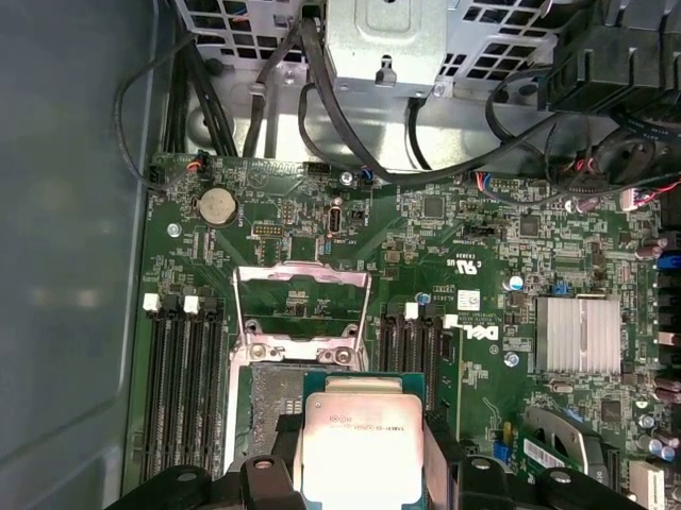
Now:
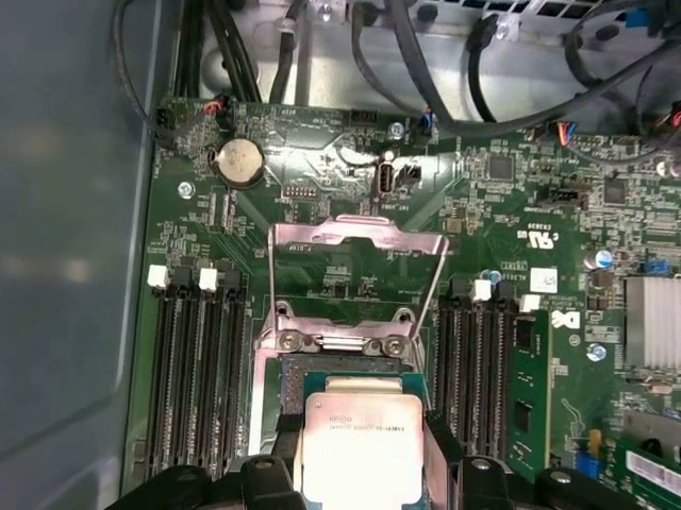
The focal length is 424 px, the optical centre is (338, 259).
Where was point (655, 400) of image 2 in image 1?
[560, 397]
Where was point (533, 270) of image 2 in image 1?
[460, 292]
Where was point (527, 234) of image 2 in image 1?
[455, 262]
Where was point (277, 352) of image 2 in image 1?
[248, 361]
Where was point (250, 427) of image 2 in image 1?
[227, 422]
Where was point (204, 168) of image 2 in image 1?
[189, 211]
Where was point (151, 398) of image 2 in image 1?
[147, 399]
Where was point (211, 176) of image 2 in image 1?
[194, 218]
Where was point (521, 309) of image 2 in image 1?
[444, 326]
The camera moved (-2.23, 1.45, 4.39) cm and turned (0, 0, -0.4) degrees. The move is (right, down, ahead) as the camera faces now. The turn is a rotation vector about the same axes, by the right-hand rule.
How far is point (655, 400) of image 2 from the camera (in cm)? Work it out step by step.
Same point in image 1: (560, 397)
Lens distortion: small
Without the rotation = (560, 397) rotated by (0, 0, 0.4) degrees = (559, 399)
Parallax in x = 559 - 655 = -96 px
Pixels from centre = 559 - 338 = 221 px
Depth = (focal length * move right - pixels from centre * move ahead) / parallax = (424 * (-2.23) - 221 * 4.39) / (-96) = (-945.52 - 970.19) / (-96) = -1915.71 / (-96) = 20.0 cm
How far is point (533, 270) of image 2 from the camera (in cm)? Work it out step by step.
Same point in image 1: (460, 292)
Lens distortion: small
Without the rotation = (460, 292) rotated by (0, 0, 0.4) degrees = (460, 293)
Parallax in x = 460 - 533 = -73 px
Pixels from centre = 460 - 338 = 122 px
Depth = (focal length * move right - pixels from centre * move ahead) / parallax = (424 * (-2.23) - 122 * 4.39) / (-73) = (-945.52 - 535.58) / (-73) = -1481.1 / (-73) = 20.3 cm
